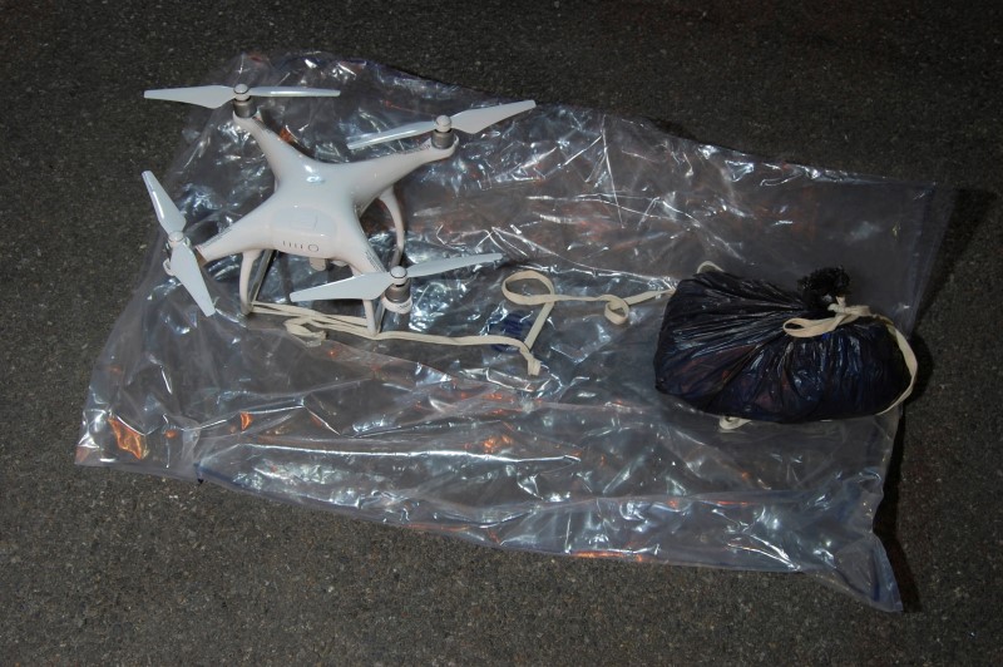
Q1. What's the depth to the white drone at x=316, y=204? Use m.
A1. roughly 1.69m

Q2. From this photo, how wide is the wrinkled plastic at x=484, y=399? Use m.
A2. roughly 0.51m

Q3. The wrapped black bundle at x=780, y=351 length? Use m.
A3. roughly 0.28m

